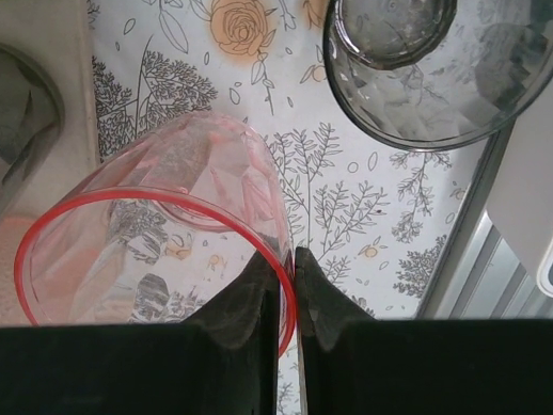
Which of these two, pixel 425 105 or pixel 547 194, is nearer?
pixel 425 105

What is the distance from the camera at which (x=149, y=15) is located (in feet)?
0.618

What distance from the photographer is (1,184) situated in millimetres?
149

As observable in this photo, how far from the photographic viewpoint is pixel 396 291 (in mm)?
283

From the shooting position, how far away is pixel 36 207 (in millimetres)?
243

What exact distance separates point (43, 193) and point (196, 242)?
3.73 inches

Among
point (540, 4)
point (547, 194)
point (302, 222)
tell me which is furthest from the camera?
point (302, 222)

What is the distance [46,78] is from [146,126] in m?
0.050

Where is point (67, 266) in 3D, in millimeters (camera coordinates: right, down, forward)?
(-70, 20, 141)

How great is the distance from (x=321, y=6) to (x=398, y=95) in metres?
0.056

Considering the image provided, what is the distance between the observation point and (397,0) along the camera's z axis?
18.1cm

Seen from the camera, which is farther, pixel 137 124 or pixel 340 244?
pixel 340 244

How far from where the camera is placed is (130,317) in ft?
0.486

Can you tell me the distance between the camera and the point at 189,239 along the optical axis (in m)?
0.223

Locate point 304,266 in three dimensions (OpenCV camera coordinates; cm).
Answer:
(0.8, 1.6, 11.7)

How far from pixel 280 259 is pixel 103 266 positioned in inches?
3.03

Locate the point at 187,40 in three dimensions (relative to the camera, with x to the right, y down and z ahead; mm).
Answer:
(-42, -78, 194)

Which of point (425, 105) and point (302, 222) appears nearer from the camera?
point (425, 105)

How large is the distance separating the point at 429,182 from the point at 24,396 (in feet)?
0.763

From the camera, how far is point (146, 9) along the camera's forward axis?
0.187m

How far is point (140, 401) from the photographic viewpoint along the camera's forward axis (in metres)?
0.031

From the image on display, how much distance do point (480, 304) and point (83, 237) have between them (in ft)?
0.855

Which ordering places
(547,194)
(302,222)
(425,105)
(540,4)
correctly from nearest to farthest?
(540,4), (425,105), (547,194), (302,222)
